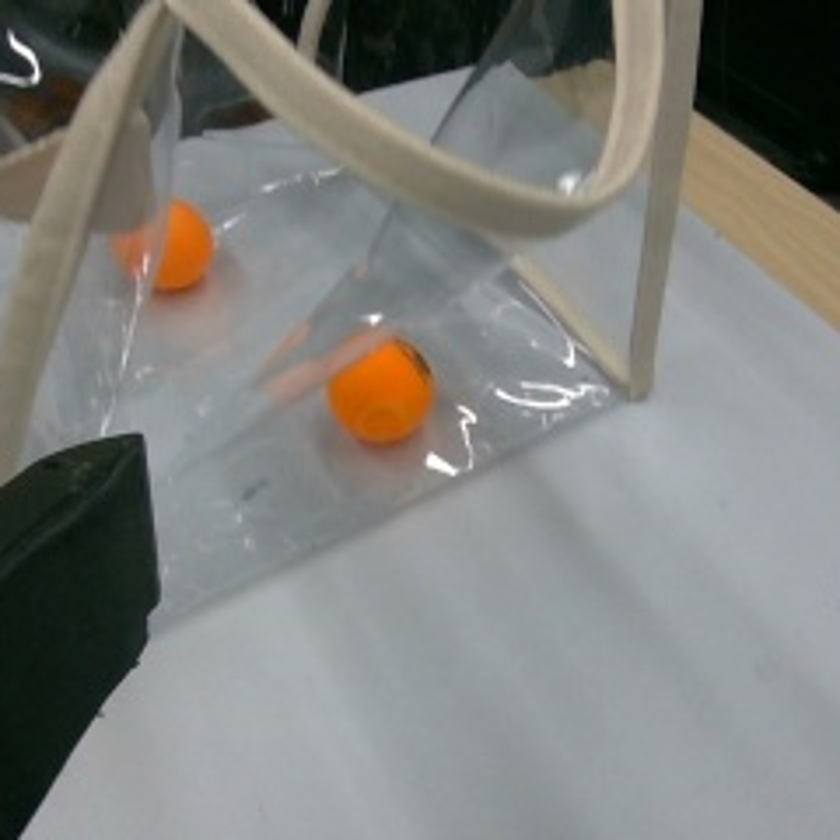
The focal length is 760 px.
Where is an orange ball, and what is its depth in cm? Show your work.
Pixel: (383, 390)
Opposite edges: (344, 424), (429, 368)
Size in the image = √((429 − 344)² + (424 − 368)²) = 102 px
Physical size ≈ 3.7 cm
Distance = focal length × physical size / size in the image = 760 × 3.7 / 102 = 27.6 cm
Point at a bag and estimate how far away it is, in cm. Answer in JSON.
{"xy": [505, 341], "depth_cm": 33.4}
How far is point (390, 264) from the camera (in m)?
0.353
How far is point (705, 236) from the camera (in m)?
0.383
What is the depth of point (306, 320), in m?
0.331
